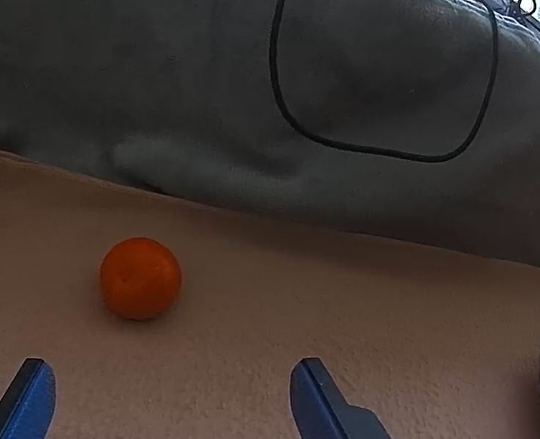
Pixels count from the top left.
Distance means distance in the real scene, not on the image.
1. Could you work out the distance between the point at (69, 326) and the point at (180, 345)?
~5.6 cm.
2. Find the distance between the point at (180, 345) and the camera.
~21.6 cm.
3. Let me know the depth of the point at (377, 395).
~23.3 cm.
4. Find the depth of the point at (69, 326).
~19.8 cm.
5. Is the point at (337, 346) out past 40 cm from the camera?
No.
